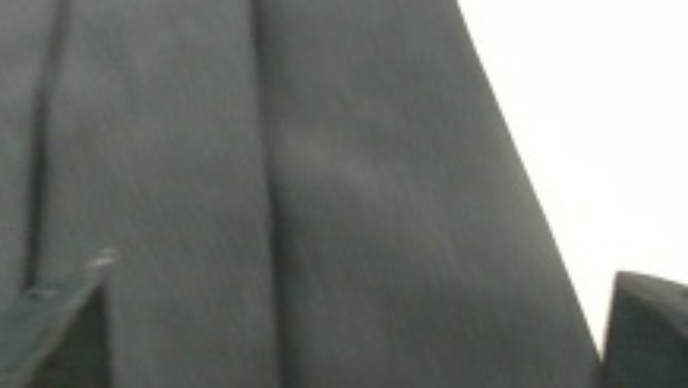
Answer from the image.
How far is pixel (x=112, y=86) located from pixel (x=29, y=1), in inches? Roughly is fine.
about 2 in
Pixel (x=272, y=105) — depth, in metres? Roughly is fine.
about 0.20 m
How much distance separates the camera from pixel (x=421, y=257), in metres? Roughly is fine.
about 0.18 m
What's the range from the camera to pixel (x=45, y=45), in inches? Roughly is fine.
about 8 in
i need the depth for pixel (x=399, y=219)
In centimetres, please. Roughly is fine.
about 19 cm
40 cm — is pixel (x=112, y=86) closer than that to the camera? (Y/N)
Y
